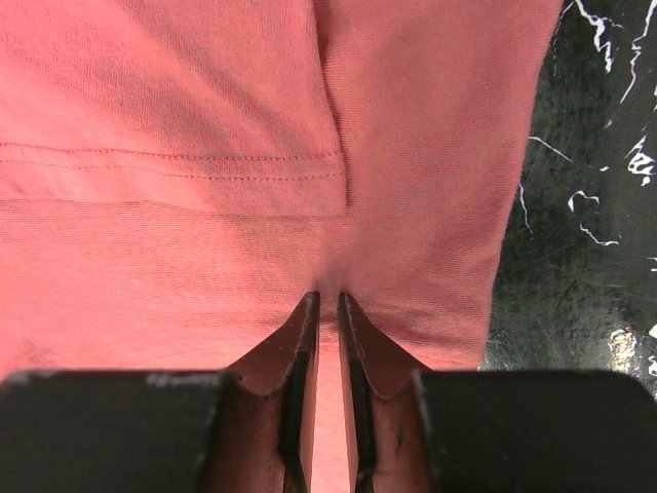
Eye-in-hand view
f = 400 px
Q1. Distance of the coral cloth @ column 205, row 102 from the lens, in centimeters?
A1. The coral cloth @ column 205, row 102 sits about 12.0 centimeters away.

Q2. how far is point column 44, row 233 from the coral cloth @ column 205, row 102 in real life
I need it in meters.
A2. Best guess: 0.095 meters.

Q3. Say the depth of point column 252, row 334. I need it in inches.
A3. 6.7 inches or so.

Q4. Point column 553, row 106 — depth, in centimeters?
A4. About 11.0 centimeters from the camera.

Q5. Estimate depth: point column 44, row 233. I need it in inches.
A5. Maybe 6.3 inches.

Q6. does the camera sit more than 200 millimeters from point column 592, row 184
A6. No.

